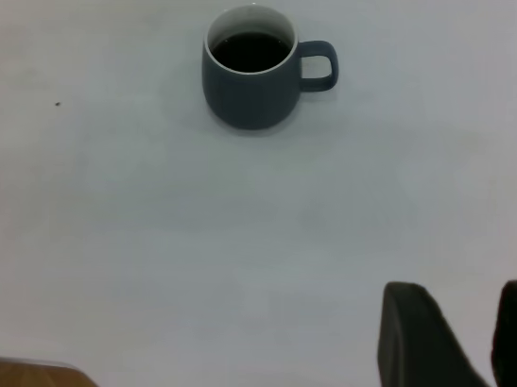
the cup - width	10.4cm
